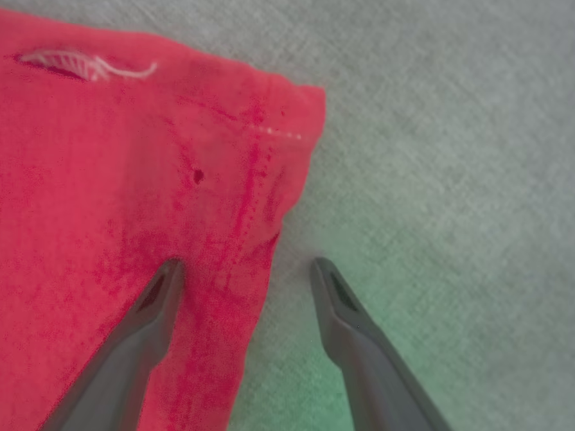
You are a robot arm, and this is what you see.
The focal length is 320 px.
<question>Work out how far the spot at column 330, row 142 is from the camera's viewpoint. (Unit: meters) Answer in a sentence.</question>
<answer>The distance between the camera and the spot at column 330, row 142 comes out to 0.101 metres.</answer>
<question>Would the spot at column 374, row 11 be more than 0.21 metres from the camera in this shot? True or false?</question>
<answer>False.</answer>
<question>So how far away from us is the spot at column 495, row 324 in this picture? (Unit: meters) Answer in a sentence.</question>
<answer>Measured from the camera, the spot at column 495, row 324 is 0.118 metres away.</answer>
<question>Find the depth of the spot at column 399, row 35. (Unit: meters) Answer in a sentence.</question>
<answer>In camera coordinates, the spot at column 399, row 35 has a depth of 0.105 metres.</answer>
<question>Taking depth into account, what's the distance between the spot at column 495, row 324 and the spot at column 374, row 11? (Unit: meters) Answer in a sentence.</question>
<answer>The distance separating the spot at column 495, row 324 and the spot at column 374, row 11 is roughly 0.110 metres.</answer>
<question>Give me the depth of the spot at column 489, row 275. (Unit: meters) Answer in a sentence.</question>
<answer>In camera coordinates, the spot at column 489, row 275 has a depth of 0.116 metres.</answer>
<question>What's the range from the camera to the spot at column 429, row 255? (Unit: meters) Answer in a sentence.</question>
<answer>From where the picture was taken, the spot at column 429, row 255 is about 0.111 metres away.</answer>
